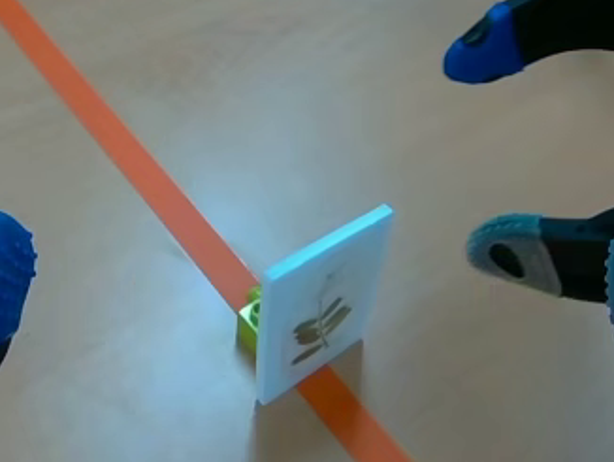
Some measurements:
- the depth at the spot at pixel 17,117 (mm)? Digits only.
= 404
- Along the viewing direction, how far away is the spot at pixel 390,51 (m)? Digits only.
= 0.469
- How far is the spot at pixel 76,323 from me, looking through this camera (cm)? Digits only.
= 33.7
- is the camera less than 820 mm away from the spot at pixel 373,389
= yes
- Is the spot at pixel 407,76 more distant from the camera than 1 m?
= no
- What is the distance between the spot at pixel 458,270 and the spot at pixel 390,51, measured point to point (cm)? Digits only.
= 16.2
